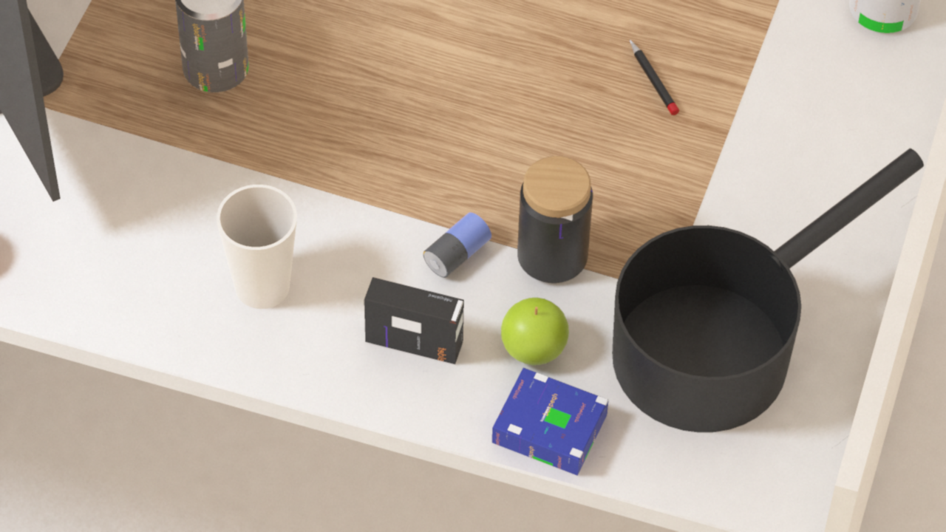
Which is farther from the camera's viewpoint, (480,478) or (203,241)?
(480,478)

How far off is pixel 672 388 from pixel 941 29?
1.855 feet

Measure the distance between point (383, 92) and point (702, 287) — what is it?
38.6 cm

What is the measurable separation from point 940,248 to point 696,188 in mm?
950

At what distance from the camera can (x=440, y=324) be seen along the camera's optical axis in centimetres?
267.9

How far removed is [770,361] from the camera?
262.3 cm

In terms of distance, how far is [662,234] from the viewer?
2.70m

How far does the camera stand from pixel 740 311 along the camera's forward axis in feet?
9.06

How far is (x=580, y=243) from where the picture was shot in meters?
2.74

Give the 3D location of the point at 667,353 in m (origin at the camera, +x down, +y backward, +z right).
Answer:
(0.082, -2.734, 0.182)

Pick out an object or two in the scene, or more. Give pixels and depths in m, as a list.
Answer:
- box (414, 320): 2.686 m
- pot (720, 314): 2.760 m

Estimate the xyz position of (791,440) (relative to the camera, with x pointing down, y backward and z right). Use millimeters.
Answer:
(160, -2687, 293)

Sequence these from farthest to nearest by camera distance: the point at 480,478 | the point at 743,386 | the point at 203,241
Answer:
the point at 480,478 > the point at 203,241 > the point at 743,386

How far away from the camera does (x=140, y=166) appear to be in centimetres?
285.3

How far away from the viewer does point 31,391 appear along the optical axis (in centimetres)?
357.5

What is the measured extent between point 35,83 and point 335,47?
17.01 inches

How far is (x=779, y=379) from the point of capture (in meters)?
2.68

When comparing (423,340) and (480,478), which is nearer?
(423,340)
